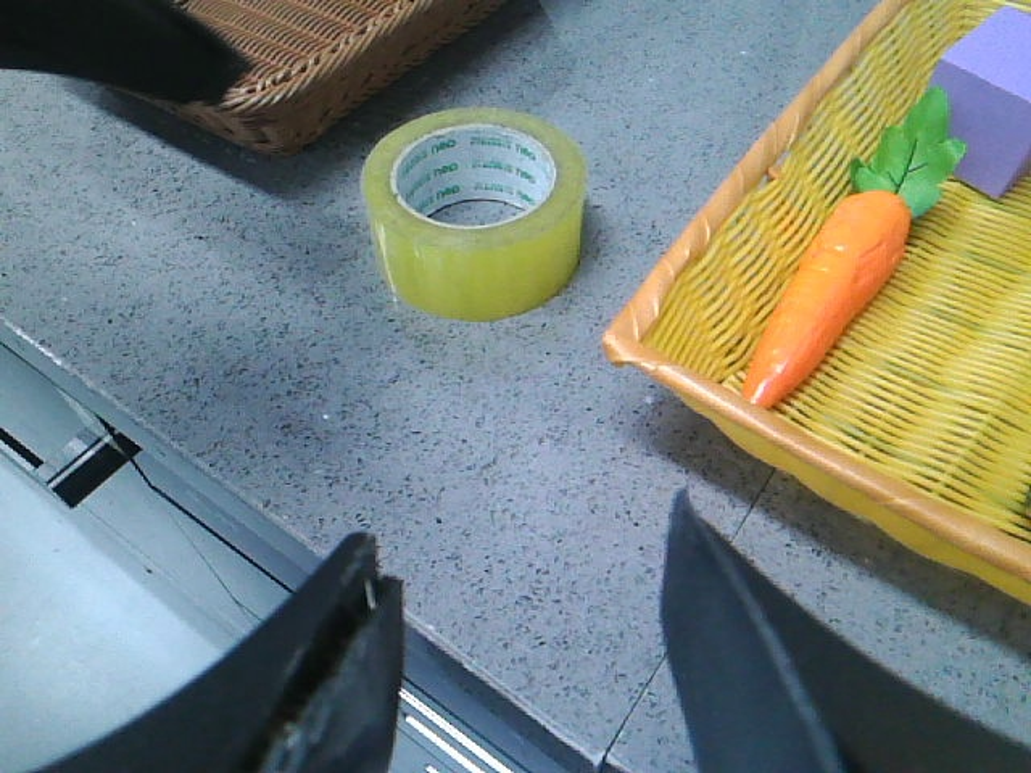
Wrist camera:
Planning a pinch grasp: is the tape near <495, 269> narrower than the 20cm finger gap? yes
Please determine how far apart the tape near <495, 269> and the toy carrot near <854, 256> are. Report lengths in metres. about 0.162m
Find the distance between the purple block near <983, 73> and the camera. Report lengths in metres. about 0.390m
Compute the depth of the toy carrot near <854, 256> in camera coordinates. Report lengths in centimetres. about 35.9cm
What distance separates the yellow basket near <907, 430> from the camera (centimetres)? about 34.1cm
